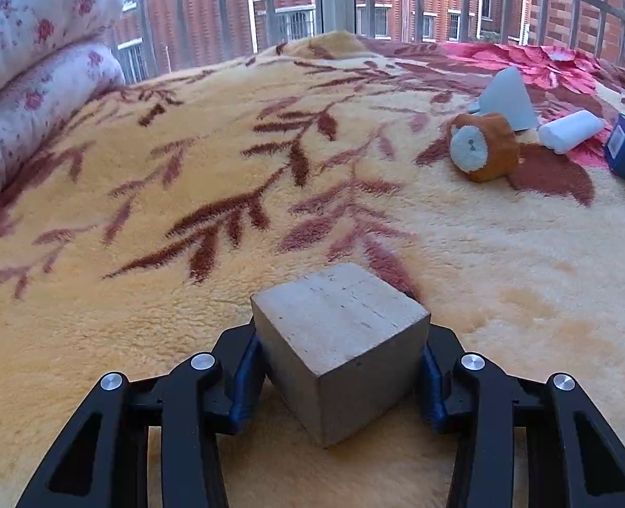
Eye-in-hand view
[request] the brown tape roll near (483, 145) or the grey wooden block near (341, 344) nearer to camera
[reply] The grey wooden block
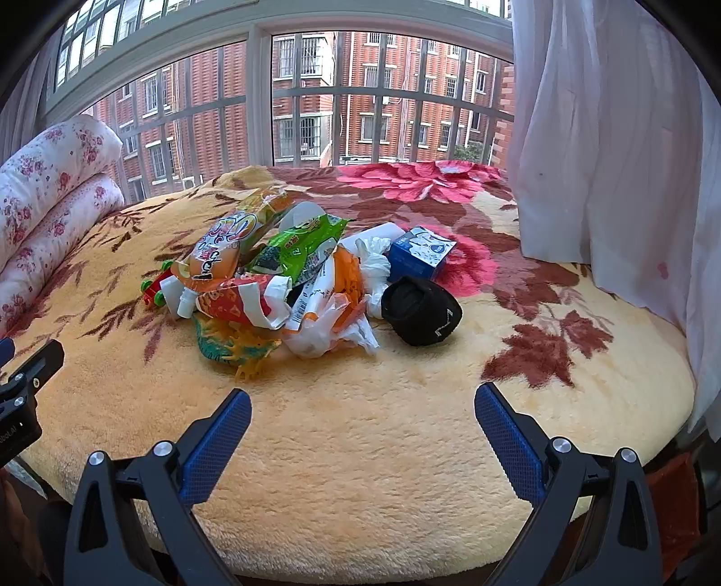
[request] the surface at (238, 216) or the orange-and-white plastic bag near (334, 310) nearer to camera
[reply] The orange-and-white plastic bag near (334, 310)
